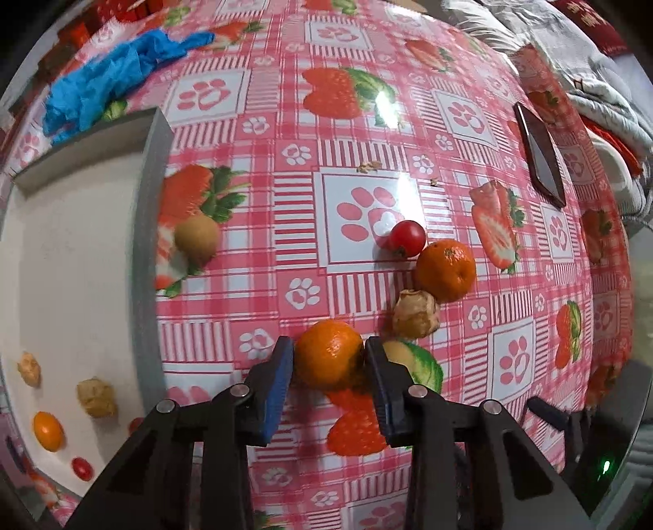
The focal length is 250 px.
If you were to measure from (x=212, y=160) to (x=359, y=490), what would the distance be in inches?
10.21

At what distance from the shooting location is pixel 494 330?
170 mm

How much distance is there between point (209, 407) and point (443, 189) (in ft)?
0.670

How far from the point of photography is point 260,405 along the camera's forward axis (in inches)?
2.81

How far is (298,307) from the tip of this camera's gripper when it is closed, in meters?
0.030

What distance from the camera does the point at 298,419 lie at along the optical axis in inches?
5.40

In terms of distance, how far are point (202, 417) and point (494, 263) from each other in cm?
21.8

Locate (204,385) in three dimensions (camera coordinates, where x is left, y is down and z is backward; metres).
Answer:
(0.076, 0.065, -0.130)

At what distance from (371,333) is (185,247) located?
12.0cm

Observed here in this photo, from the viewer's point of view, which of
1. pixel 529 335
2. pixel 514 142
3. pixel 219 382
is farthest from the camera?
pixel 514 142

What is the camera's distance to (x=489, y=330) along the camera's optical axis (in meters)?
0.169

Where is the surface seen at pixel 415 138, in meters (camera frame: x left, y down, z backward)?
(-0.073, -0.118, -0.179)

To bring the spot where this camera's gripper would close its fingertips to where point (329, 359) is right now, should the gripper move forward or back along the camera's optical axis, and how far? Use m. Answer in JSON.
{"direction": "back", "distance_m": 0.028}

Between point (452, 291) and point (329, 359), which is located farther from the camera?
point (452, 291)

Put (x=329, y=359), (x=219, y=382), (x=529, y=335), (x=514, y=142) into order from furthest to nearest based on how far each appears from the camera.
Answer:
(x=514, y=142) > (x=529, y=335) > (x=219, y=382) > (x=329, y=359)

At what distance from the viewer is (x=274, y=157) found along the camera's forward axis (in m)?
0.155

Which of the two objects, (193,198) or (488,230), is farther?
(488,230)

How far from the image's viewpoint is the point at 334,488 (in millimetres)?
133

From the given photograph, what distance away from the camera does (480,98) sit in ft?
0.701

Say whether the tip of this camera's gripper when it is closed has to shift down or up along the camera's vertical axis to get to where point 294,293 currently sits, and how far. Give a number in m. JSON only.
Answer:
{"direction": "up", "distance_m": 0.026}

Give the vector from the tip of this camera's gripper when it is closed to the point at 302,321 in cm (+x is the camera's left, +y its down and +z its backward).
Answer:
(1.5, -0.9, -1.5)

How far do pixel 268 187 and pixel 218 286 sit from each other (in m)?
0.070

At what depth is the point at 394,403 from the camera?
7.2 cm

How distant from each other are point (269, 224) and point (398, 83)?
19.6cm

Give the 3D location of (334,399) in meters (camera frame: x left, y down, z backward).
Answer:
(-0.003, 0.075, -0.143)

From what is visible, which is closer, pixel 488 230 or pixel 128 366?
pixel 128 366

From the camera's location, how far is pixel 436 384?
15.5cm
